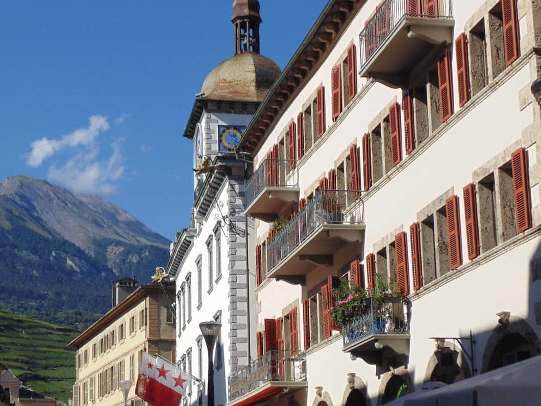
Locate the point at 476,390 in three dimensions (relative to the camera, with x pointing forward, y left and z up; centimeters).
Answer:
(1089, -200, -183)

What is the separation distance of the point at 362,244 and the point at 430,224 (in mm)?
4649

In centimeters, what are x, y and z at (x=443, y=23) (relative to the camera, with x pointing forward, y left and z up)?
(2236, -342, 356)

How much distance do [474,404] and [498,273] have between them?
9.22m

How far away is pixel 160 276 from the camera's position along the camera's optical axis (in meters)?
69.7

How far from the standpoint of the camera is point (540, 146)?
60.4 ft

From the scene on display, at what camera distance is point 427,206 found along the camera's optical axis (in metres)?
23.4

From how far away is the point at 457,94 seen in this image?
2210 centimetres

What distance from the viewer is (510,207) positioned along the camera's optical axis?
1982cm

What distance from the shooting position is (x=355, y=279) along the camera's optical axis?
93.1 feet

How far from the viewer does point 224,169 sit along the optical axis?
44.4 meters

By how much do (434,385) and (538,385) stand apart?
5.94m

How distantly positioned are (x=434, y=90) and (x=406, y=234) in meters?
3.31

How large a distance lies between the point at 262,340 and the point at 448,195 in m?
18.0

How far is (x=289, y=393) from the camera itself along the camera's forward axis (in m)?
35.1

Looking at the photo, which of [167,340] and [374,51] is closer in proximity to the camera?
[374,51]

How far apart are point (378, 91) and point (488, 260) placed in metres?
7.52

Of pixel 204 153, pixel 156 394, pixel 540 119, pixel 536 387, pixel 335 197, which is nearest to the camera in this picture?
pixel 536 387

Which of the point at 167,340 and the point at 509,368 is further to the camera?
the point at 167,340

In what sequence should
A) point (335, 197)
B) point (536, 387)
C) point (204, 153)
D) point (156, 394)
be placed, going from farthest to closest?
1. point (204, 153)
2. point (156, 394)
3. point (335, 197)
4. point (536, 387)

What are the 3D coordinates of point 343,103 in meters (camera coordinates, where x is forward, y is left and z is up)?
(29.76, -1.93, 2.63)

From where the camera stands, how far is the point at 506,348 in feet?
65.4

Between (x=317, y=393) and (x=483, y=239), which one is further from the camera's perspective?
(x=317, y=393)
